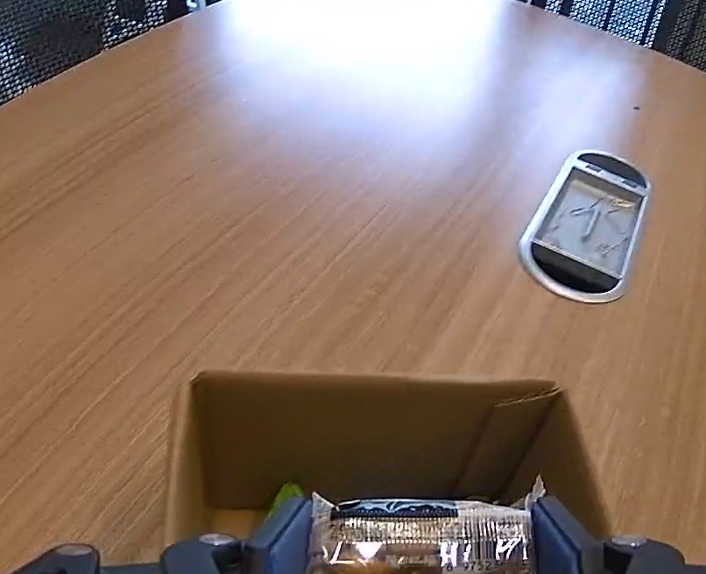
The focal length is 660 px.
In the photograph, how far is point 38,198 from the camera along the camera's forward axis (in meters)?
0.500

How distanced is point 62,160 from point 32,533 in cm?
36.2

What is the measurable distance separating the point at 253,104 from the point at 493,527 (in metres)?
0.571

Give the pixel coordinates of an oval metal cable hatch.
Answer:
(589, 226)

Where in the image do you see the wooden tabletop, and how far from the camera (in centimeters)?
(256, 165), 55.5 centimeters

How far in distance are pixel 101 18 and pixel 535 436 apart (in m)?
0.817

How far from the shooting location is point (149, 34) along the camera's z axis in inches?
30.53

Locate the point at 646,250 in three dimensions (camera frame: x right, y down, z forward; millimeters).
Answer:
(252, -36, 526)

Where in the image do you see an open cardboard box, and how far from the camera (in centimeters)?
(361,423), 26.7 centimeters

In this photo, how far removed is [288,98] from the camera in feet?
2.146

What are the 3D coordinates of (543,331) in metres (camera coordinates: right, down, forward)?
(0.131, 0.030, 0.436)

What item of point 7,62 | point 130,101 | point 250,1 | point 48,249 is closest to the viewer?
point 48,249

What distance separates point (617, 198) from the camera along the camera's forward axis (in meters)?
0.584

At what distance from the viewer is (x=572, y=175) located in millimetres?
602

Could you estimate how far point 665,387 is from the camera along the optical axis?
1.334 ft

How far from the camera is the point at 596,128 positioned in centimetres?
69.2

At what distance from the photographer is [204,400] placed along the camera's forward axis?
0.827 feet

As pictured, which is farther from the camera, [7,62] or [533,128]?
[7,62]

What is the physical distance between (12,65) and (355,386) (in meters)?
0.744

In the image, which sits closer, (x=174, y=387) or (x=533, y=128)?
(x=174, y=387)

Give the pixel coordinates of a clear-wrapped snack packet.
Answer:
[422,537]
